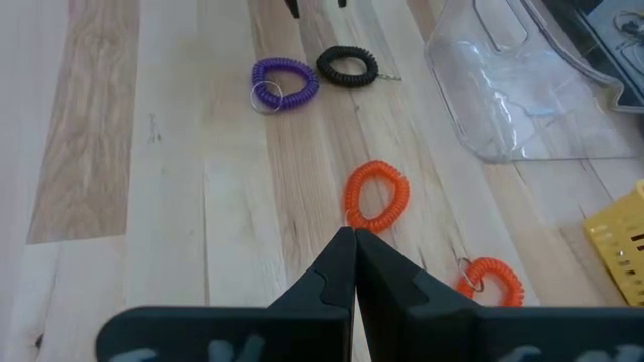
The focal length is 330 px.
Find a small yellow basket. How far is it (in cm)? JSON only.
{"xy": [614, 227], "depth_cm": 24.3}
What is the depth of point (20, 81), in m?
0.21
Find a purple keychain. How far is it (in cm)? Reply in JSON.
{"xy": [274, 64], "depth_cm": 26.2}
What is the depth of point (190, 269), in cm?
18.2
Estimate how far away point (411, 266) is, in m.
0.08
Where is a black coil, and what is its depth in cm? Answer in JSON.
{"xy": [336, 53], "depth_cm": 28.7}
